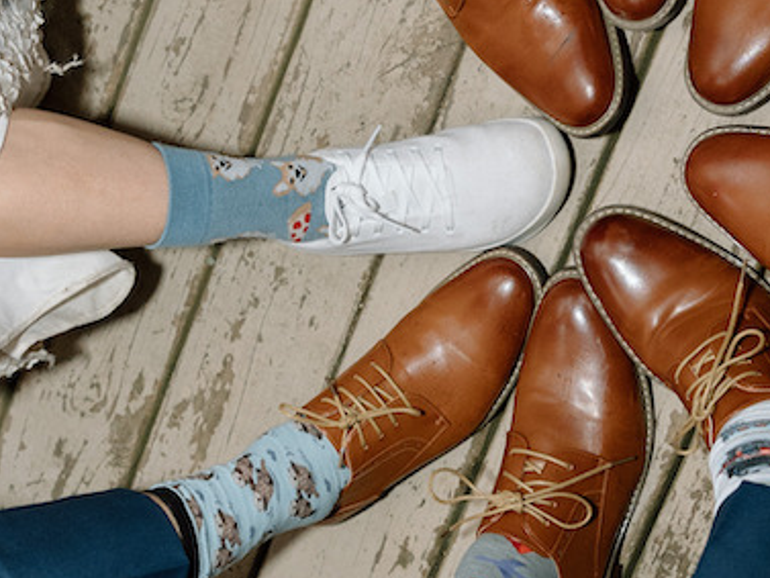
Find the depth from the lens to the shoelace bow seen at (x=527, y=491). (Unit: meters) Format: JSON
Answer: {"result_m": 1.26}
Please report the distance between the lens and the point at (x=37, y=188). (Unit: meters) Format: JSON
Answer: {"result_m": 1.15}
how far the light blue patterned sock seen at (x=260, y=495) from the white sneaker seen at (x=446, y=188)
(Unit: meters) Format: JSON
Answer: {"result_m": 0.24}
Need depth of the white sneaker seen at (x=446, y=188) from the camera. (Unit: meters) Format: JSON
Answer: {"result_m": 1.26}
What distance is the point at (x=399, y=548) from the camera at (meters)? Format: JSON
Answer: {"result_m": 1.33}
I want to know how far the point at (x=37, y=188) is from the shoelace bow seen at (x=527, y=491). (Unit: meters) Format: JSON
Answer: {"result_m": 0.38}
